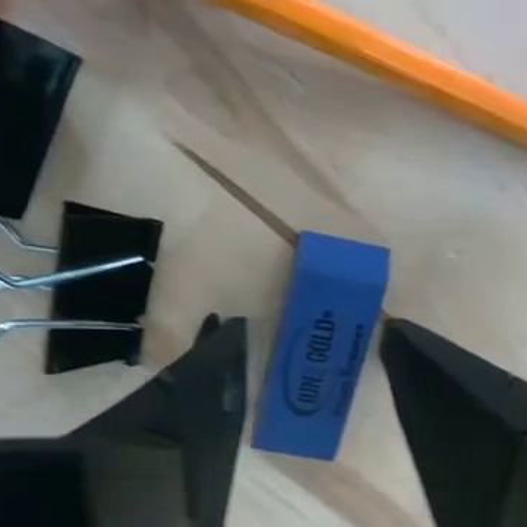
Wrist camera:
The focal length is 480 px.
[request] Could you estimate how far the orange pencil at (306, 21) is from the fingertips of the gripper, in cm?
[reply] 6.7 centimeters
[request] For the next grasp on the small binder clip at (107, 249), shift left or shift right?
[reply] left
